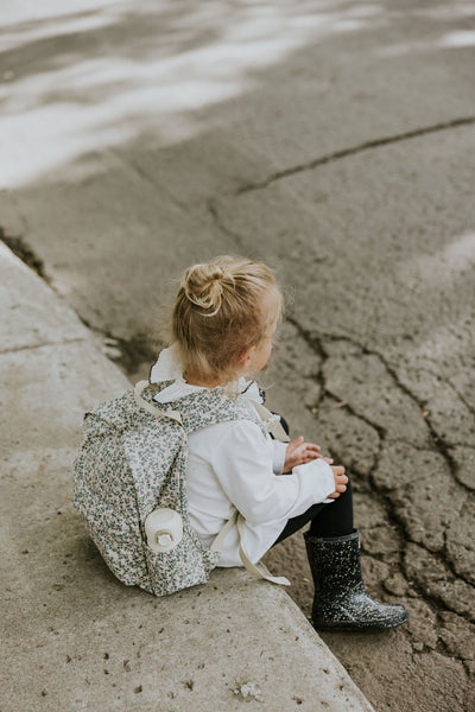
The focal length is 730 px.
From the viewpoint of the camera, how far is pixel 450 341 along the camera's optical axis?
3.03 metres

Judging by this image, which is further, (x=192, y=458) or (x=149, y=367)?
(x=149, y=367)

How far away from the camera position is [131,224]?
13.0 ft

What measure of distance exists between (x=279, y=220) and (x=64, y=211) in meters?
1.21

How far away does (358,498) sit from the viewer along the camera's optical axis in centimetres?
243

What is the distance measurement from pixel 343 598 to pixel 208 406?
2.34ft

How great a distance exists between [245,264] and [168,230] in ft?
7.55

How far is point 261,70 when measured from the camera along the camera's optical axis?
559cm

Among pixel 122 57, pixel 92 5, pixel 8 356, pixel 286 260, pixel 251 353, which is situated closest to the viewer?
pixel 251 353

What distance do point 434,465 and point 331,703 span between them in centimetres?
114

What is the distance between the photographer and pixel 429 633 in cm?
200

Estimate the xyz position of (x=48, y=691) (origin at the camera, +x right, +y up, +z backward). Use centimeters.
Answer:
(-41, -72, -157)

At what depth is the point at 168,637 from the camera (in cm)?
168

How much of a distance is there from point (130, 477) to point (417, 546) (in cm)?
104

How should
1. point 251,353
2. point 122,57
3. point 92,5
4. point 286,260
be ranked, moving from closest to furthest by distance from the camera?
point 251,353, point 286,260, point 122,57, point 92,5

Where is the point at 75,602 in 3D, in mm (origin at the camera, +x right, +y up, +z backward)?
(-394, -598, -1778)

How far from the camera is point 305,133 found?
466cm

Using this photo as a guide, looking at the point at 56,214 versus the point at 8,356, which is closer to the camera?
the point at 8,356

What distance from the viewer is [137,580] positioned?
1.78m

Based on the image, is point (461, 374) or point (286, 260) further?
point (286, 260)

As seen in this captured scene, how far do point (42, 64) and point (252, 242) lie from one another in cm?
335

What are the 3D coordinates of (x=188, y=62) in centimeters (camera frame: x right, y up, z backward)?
(-39, 233, -581)

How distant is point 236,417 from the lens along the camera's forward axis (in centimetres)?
167
